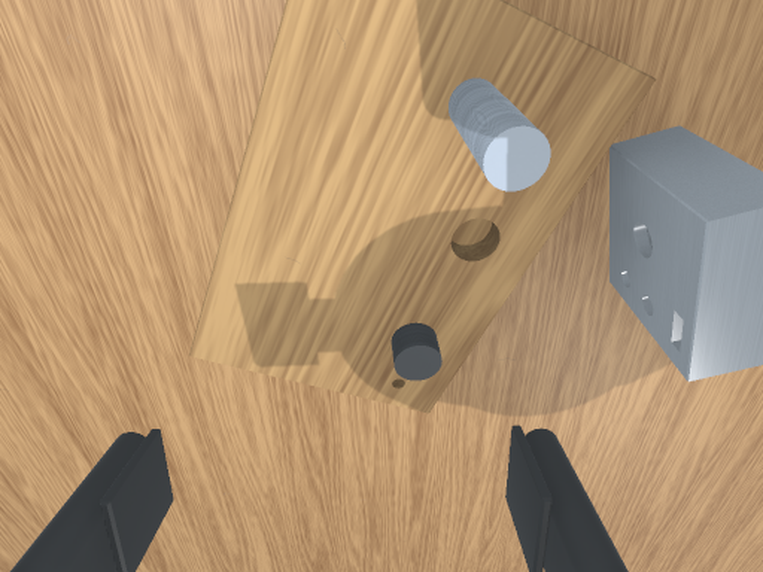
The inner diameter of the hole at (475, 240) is 2 centimeters.
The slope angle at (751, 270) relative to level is 0 deg.
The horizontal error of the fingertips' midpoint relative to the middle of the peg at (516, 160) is 7 centimeters.
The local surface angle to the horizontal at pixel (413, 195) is 0 deg.
